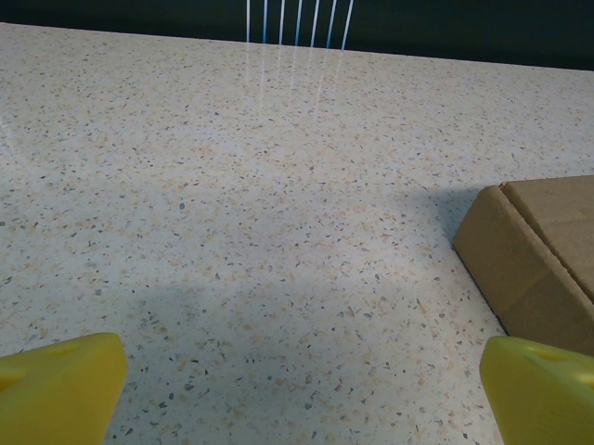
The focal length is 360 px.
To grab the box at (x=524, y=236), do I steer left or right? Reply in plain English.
It's right for the box.

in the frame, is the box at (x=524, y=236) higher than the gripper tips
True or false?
True.

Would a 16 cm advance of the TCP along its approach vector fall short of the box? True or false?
False.

